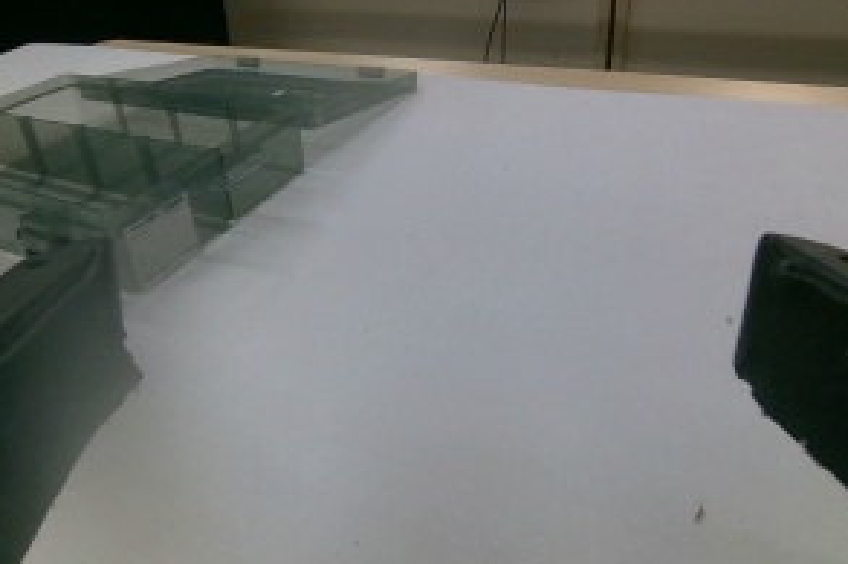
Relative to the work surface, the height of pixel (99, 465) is 0.000 m.
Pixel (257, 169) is 0.018 m above the work surface.
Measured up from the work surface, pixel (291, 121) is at 0.032 m.
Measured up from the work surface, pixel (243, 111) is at 0.028 m.
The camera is 0.148 m above the work surface.
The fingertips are 0.085 m off the work surface.
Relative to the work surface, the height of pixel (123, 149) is 0.030 m.
